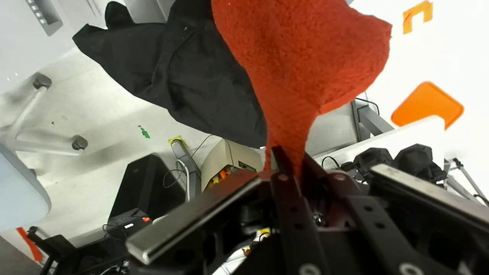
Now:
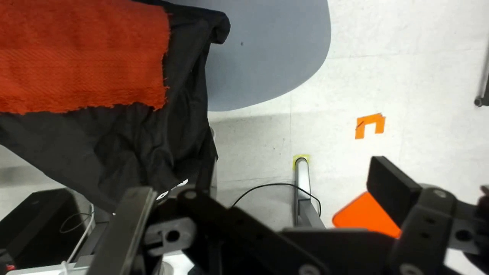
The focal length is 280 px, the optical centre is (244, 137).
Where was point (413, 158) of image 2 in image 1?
[467, 35]
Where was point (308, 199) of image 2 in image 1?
[366, 105]
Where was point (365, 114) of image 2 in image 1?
[410, 7]
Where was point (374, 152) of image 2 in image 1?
[425, 41]
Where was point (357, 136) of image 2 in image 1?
[405, 31]
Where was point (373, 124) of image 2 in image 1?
[421, 14]
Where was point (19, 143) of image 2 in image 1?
[200, 112]
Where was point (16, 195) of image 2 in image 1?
[115, 170]
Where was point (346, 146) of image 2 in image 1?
[397, 44]
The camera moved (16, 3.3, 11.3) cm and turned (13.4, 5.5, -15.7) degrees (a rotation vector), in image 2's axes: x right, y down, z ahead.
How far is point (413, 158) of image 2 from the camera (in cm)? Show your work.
Match in image 1: (467, 35)
Lens distortion: small
Without the rotation = (467, 35) rotated by (-13.4, -5.5, 15.7) degrees = (429, 161)
Shift in x = 429 - 413 = 16 px
Pixels from centre = 429 - 244 = 185 px
Depth = (focal length · move right - pixels from centre · move ahead) / shift = (280 · 16 - 185 · 11.3) / 16 = (4480 - 2090.5) / 16 = 2389.5 / 16 = 149.3 cm
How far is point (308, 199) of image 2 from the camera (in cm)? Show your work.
Match in image 1: (366, 105)
Lens distortion: small
Without the rotation = (366, 105) rotated by (-13.4, -5.5, 15.7) degrees = (332, 200)
Shift in x = 332 - 308 = 24 px
Pixels from centre = 332 - 244 = 88 px
Depth = (focal length · move right - pixels from centre · move ahead) / shift = (280 · 16 - 88 · 11.3) / 24 = (4480 - 994.4) / 24 = 3485.6 / 24 = 145.2 cm
